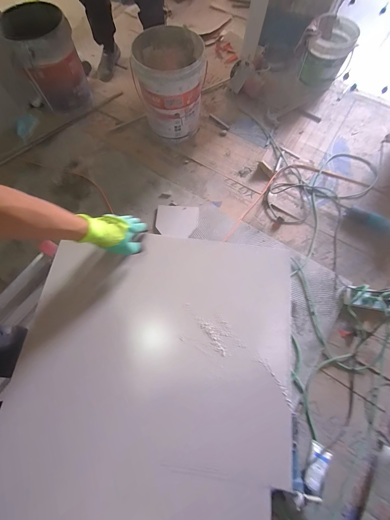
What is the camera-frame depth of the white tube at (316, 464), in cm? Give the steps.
Edges: (322, 445), (311, 494)
Real size across the line of sight: about 15.9 cm
Size in the image = sqrt((322 - 311)^2 + (494 - 445)^2) = 50 px
Focal length: about 240 px
Distance = focal length * real size / size in the image = 240 * 15.9 / 50 = 76.3 cm
